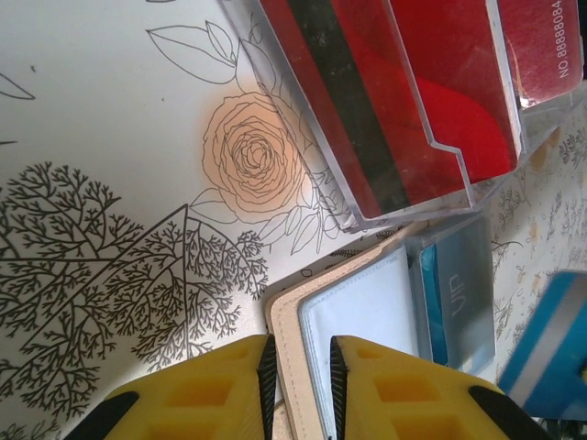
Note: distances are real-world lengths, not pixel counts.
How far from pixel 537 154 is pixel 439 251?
0.180m

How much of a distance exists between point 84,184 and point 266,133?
0.055m

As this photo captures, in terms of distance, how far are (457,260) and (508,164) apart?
0.227 ft

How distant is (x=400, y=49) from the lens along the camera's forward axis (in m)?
0.102

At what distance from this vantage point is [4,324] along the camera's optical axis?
0.252 ft

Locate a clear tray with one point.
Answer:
(367, 197)

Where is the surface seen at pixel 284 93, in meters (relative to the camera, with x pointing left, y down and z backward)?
(0.004, -0.043, -0.119)

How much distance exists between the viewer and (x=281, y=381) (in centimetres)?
12.9

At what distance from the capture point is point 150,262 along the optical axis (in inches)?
3.78

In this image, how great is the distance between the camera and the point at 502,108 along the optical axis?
4.26 inches

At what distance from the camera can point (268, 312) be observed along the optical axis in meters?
0.121

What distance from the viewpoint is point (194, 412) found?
2.28 inches

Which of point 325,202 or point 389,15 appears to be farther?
point 325,202

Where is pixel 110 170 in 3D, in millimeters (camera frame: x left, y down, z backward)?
(46, -12, -88)

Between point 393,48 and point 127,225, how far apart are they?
0.089 m

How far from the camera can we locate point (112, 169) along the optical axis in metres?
0.088

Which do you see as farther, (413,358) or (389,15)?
(389,15)

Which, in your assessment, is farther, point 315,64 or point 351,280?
point 351,280
